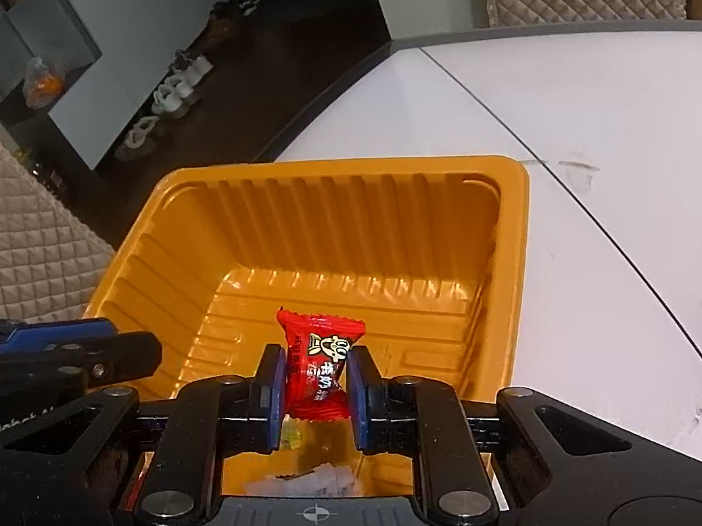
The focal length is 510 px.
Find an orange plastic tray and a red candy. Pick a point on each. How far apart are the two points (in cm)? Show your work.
Orange plastic tray: pixel (416, 249), depth ~ 26.6 cm
Red candy: pixel (318, 341), depth ~ 14.3 cm
Difference in the image plane ~ 5.7 cm
Depth difference = 26.6 - 14.3 = 12.3 cm
Total distance = sqrt(difference in the image plane**2 + depth difference**2) = sqrt(5.7**2 + 12.3**2) = 13.6 cm
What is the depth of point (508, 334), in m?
0.171
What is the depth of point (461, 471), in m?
0.064
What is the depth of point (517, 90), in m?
0.360
